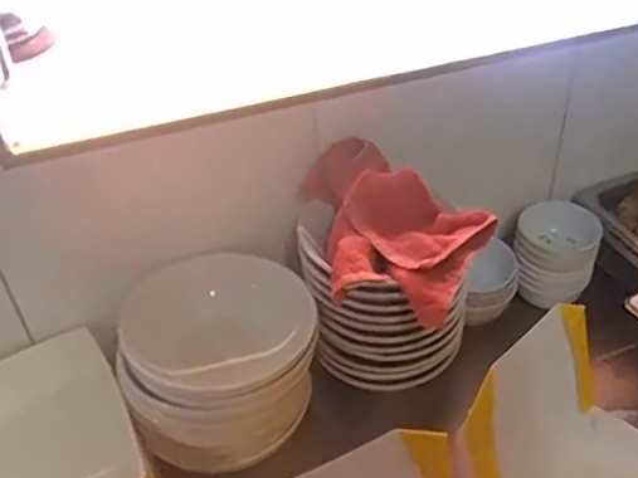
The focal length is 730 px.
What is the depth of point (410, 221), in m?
0.618
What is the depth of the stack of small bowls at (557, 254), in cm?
84.2
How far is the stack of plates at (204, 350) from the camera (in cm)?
67.5
